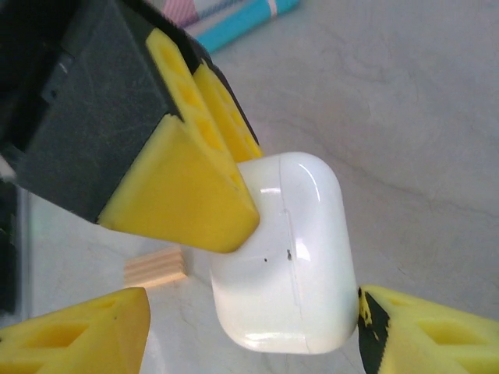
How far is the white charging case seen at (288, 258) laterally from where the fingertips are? right: 1.0 cm
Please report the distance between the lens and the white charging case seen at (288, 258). about 8.4 cm
